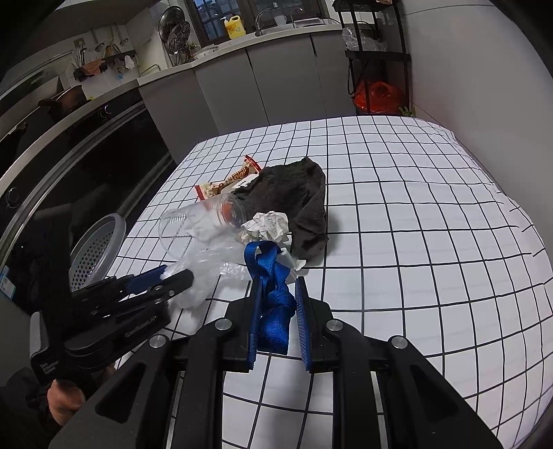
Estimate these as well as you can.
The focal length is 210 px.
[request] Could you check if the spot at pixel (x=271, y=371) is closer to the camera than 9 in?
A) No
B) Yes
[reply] B
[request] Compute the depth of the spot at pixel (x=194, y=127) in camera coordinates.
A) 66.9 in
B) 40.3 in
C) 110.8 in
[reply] B
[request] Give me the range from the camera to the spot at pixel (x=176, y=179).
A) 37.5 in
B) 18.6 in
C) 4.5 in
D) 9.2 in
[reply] B
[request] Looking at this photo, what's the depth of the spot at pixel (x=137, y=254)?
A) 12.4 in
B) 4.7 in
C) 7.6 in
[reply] A
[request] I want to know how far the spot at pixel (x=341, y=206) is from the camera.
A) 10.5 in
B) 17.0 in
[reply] A
